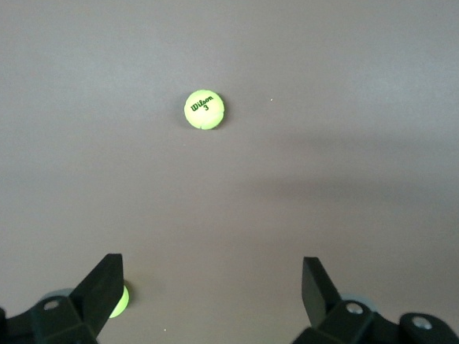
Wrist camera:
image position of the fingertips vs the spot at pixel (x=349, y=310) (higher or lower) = Higher.
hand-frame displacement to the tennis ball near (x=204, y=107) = 1.4 inches left / 4.6 inches up / 13.8 inches forward.
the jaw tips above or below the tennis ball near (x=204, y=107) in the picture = Below.
